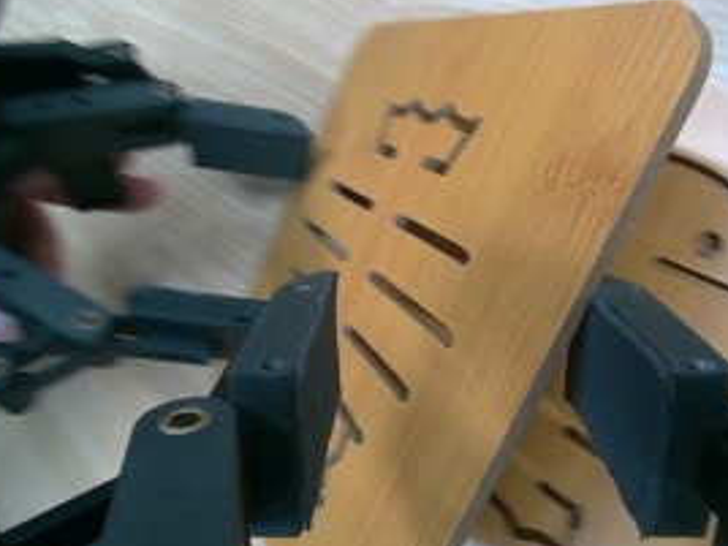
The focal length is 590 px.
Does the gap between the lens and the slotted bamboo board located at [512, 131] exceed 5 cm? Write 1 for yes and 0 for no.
1
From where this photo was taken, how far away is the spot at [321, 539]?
around 12.8 cm
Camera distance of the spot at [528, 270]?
around 9.4 cm
